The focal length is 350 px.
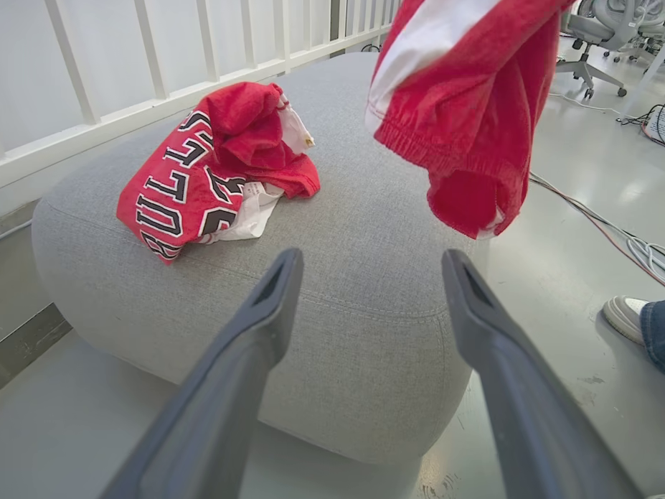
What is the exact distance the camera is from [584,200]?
46.09 inches

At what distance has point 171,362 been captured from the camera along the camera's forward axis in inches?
16.67

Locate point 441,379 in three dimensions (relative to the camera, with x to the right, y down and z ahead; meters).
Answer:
(0.103, 0.123, 0.326)

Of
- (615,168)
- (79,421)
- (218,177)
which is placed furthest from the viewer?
(615,168)

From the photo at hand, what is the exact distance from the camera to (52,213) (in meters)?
0.409

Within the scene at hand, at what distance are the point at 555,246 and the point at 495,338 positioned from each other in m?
1.060

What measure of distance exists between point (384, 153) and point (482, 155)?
282 millimetres

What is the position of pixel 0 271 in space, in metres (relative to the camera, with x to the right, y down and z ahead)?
(-0.613, 0.040, 0.663)

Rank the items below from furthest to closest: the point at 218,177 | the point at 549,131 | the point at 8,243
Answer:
the point at 549,131 → the point at 8,243 → the point at 218,177

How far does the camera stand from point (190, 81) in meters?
1.070

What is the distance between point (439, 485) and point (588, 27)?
3.294 metres

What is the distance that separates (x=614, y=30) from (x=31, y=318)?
356.2cm

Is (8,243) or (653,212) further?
(653,212)

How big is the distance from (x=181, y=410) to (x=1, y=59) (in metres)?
1.058

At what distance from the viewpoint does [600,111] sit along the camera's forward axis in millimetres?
2134

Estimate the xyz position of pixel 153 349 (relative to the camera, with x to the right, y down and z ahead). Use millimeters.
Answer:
(-209, 116, 422)

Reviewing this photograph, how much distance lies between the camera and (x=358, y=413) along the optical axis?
34.3cm

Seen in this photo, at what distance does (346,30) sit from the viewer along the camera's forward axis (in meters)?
1.739

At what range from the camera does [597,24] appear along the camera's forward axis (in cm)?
234.3

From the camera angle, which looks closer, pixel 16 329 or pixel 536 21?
pixel 536 21

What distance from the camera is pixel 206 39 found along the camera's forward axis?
3.049 feet

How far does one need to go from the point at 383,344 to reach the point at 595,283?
32.06 inches

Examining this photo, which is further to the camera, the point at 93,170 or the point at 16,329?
the point at 16,329
